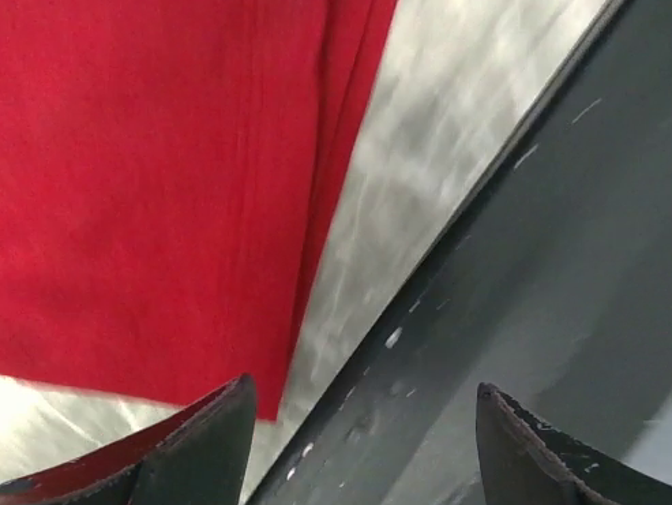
fingertips to the red cloth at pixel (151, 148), forward component along the approach axis only? -> 64 millimetres.
How far across, left or right, is the red cloth from the jaws? -> 66 millimetres to the left.
